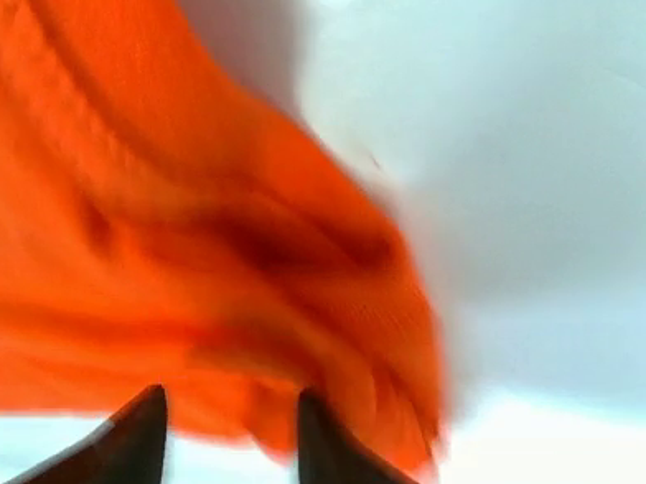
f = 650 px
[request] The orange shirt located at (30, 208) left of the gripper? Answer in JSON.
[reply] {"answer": true}
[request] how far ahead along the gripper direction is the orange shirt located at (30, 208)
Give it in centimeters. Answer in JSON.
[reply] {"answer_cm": 3.3}
